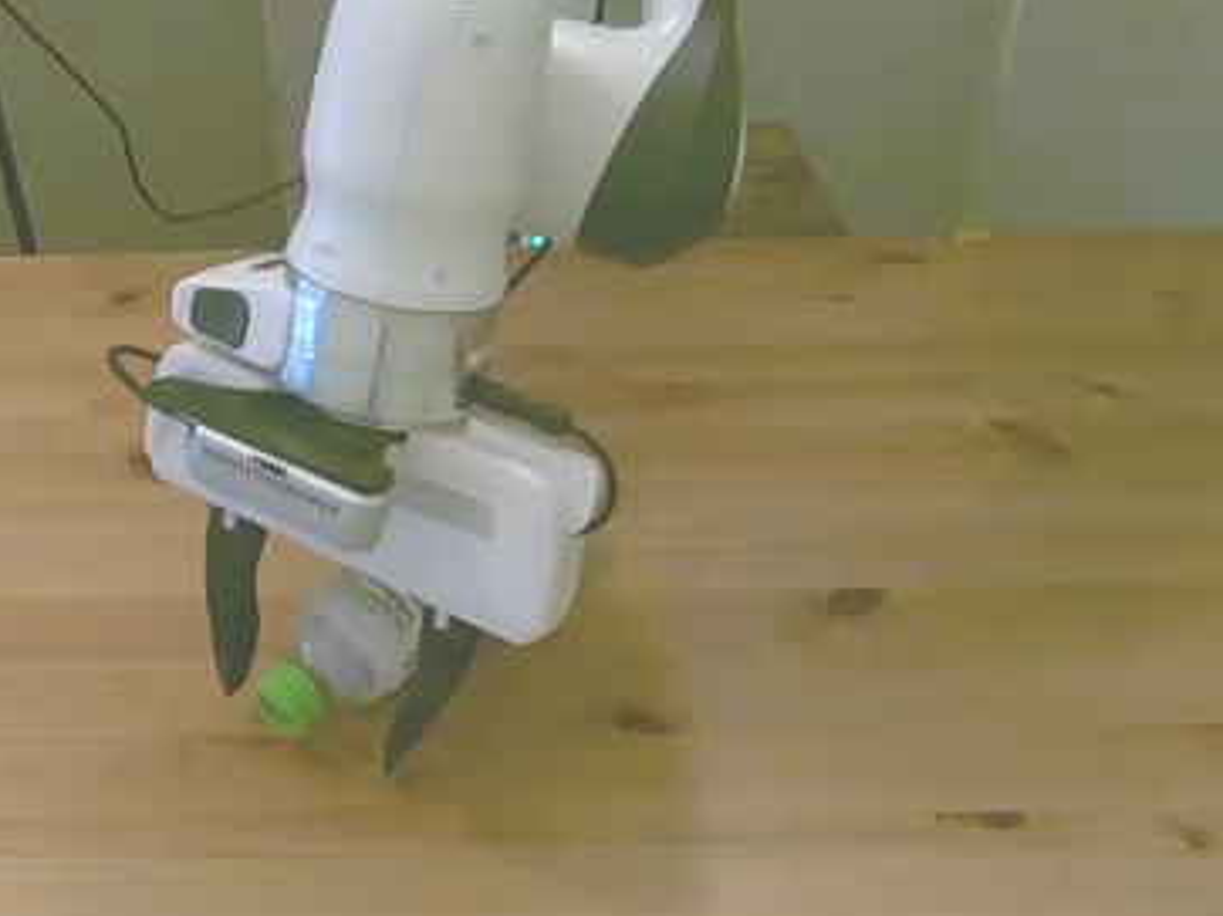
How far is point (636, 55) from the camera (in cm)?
54.4
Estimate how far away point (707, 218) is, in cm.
54.8
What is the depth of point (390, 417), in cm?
49.9
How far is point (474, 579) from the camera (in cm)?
51.5
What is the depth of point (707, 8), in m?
0.563
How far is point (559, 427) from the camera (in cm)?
49.6
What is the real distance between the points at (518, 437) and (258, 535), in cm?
14.5
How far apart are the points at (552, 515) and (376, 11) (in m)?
0.194
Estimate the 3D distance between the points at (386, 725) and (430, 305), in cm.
19.6
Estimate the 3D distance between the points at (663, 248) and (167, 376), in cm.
21.8
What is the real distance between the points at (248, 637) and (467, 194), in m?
0.258
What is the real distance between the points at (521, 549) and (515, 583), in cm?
1.5
